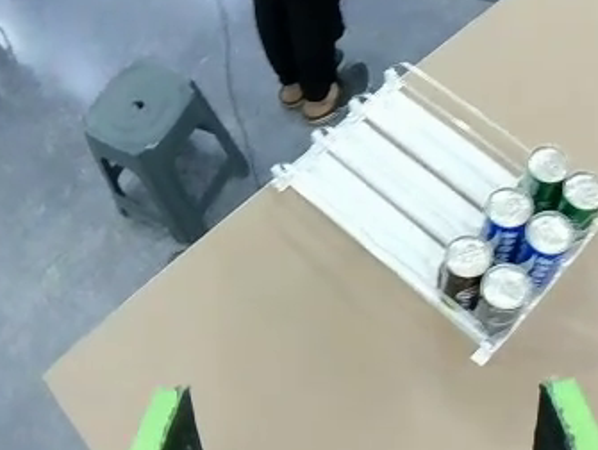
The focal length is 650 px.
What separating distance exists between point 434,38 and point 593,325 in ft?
5.21

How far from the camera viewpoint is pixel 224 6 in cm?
231.8

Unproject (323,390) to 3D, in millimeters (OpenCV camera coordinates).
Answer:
(28, 200, 759)

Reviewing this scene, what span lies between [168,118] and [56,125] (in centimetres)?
81.5

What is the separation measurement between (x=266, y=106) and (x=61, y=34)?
970 mm

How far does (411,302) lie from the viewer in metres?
0.79

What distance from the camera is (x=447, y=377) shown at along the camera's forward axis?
744 mm

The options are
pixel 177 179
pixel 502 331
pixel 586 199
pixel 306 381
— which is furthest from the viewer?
pixel 177 179

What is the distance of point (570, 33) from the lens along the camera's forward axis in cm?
94.4

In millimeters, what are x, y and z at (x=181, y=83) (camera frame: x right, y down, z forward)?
(-307, -361, 1608)

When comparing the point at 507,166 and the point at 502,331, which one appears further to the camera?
the point at 507,166

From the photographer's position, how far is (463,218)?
0.82 metres

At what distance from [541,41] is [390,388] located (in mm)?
595

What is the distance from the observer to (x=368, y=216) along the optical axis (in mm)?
847

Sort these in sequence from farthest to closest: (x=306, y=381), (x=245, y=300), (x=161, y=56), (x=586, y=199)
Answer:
1. (x=161, y=56)
2. (x=245, y=300)
3. (x=306, y=381)
4. (x=586, y=199)

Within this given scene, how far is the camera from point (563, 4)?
97.2 centimetres

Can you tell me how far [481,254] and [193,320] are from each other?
1.238ft

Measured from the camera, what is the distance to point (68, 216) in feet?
6.53

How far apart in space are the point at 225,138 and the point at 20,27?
4.221 ft

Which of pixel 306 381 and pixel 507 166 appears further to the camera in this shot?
pixel 507 166

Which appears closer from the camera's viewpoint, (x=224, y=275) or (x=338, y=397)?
(x=338, y=397)

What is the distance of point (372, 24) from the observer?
2.18m

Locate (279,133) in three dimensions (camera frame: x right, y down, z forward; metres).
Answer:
(-0.065, -0.292, 2.032)
